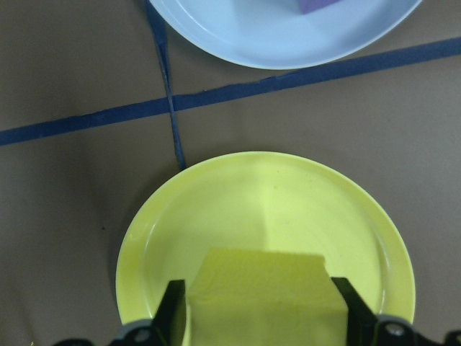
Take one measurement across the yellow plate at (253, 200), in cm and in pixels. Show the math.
Actual size: about 18.4 cm
Opposite edges: (125, 238), (399, 235)
Apparent size = sqrt((399 - 125)^2 + (238 - 235)^2) = 274 px
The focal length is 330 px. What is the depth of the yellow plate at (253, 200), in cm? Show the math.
Distance from the camera = focal length * actual size / apparent size = 330 * 18.4 / 274 = 22.2 cm
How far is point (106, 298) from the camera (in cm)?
25.3
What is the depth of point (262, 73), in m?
0.217
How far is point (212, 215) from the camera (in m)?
0.230
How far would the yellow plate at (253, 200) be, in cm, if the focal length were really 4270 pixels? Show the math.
Distance from the camera = focal length * actual size / apparent size = 4270 * 18.4 / 274 = 286.7 cm
